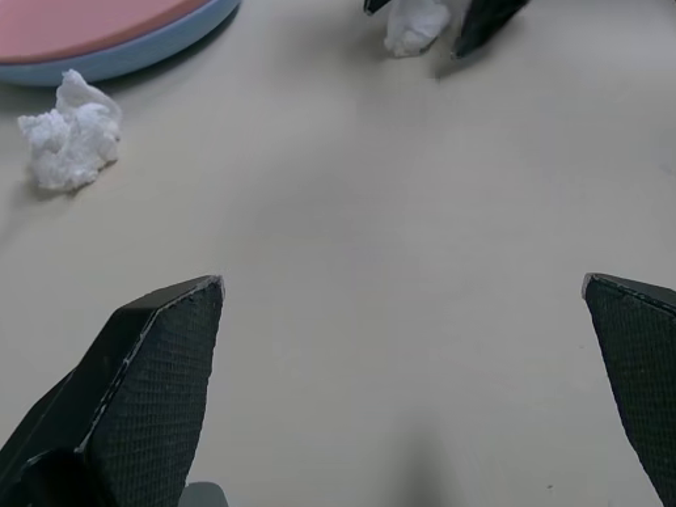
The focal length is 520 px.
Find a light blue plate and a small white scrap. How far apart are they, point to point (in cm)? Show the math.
Light blue plate: at (160, 43), depth ≈ 27.5 cm
Small white scrap: at (75, 138), depth ≈ 23.0 cm
Difference across the image ≈ 6.4 cm
Depth difference = 27.5 - 23.0 = 4.5 cm
Distance = √(difference across the image² + depth difference²) = √(6.4² + 4.5²) = 7.8 cm
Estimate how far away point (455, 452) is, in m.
0.142
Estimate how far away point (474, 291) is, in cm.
17.4
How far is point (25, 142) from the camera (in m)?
0.265
